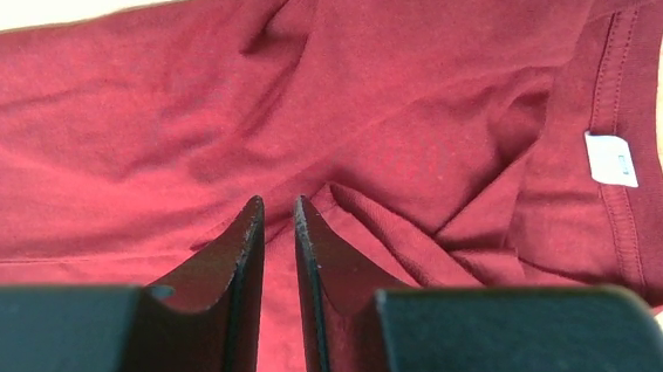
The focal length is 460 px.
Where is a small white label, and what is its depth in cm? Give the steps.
Position in the image: (609, 155)
Edges: (589, 163), (631, 156)
Span in the image = √((631 − 589)² + (163 − 156)²) = 43 px
Actual span ≈ 1.9 cm
Depth = focal length × actual span / span in the image = 460 × 1.9 / 43 = 20.3 cm
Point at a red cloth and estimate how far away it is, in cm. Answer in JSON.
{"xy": [419, 90], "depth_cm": 20.6}
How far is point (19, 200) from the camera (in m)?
0.281
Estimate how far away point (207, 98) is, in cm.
22.4
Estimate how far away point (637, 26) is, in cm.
19.3
